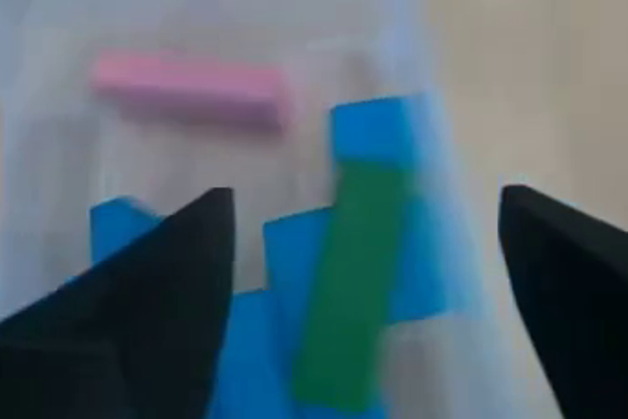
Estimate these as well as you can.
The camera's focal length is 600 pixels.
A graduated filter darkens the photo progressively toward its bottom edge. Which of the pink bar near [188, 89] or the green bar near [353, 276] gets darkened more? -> the green bar
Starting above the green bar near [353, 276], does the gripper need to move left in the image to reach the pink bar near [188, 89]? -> yes
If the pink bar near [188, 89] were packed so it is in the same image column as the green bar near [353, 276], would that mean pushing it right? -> yes
